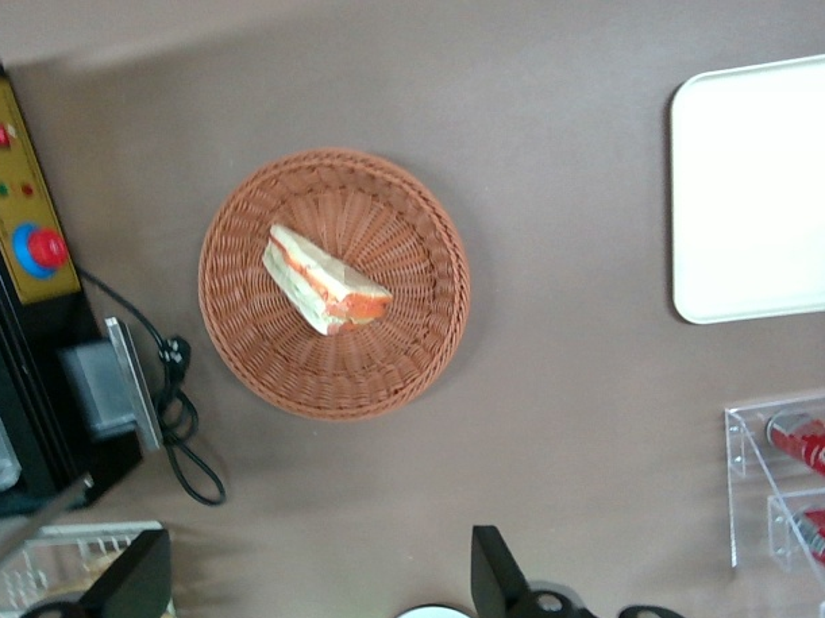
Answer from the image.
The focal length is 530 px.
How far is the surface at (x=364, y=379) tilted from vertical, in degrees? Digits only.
53
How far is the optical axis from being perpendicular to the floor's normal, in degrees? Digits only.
81
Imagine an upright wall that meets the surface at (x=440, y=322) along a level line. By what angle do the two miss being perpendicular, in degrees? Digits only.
37
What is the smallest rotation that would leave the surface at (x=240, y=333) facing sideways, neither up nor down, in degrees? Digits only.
47
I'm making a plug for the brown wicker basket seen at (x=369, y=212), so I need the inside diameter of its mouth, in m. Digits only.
0.27
